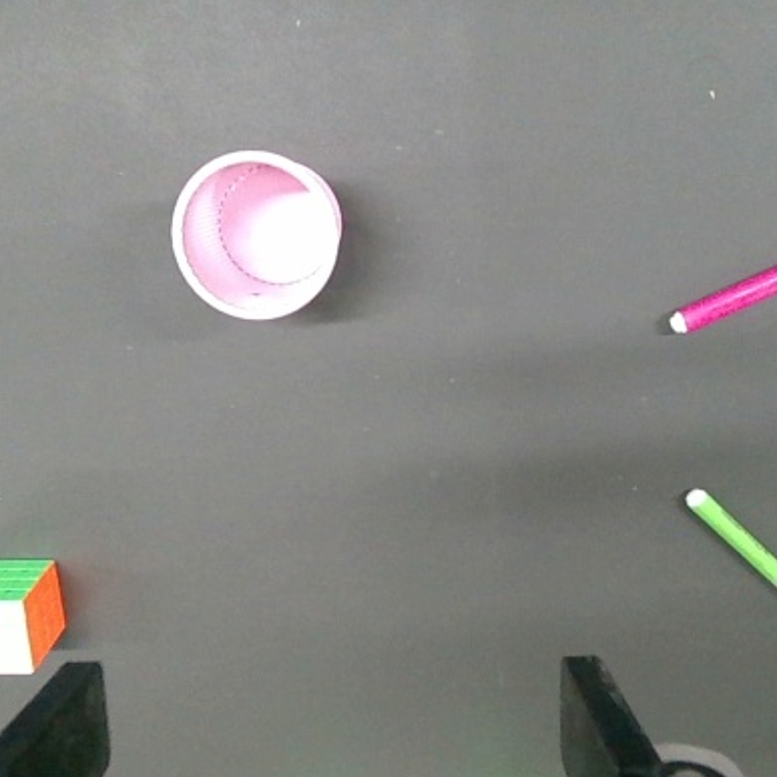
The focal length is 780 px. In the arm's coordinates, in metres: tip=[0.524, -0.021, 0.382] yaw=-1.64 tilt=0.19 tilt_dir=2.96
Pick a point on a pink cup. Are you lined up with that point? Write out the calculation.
Pink cup: at (255, 235)
Where the gripper would land: (381, 352)
Gap right in the image ≈ -0.081 m
Gap up in the image ≈ 0.082 m
Image right, in the arm's axes = (cos(yaw), sin(yaw)) = (cos(-1.64), sin(-1.64)) = (-0.069, -0.998)
Image up, in the arm's axes = (-sin(yaw), cos(yaw)) = (0.998, -0.069)
Move = gap right × image right + gap up × image up = -0.081 × (-0.069, -0.998) + 0.082 × (0.998, -0.069) = (0.087, 0.075) m
New position = tip + move = (0.524, -0.021) + (0.087, 0.075) = (0.611, 0.054) m
Distance to move = √(0.087² + 0.075²) = 0.115 m
Lined up (within 0.02 m)? 0.115 ≥ 0.02, so no
